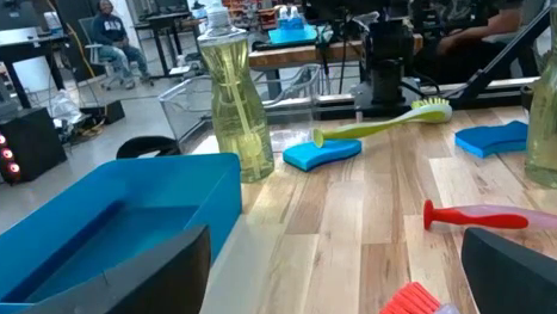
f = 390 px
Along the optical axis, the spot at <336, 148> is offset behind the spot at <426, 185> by 12.0 cm.
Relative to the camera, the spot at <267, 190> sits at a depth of 51.8 cm.
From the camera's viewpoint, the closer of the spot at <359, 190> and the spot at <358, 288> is the spot at <358, 288>.
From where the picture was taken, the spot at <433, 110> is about 65.7 cm away.
